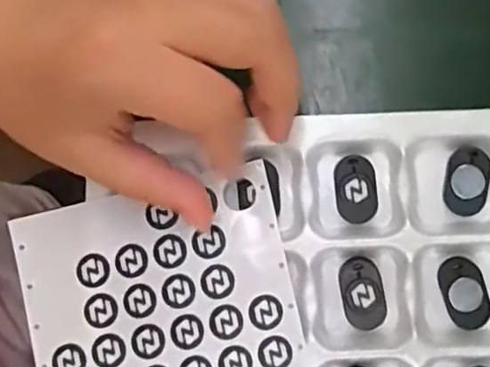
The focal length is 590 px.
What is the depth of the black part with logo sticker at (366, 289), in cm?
24.8
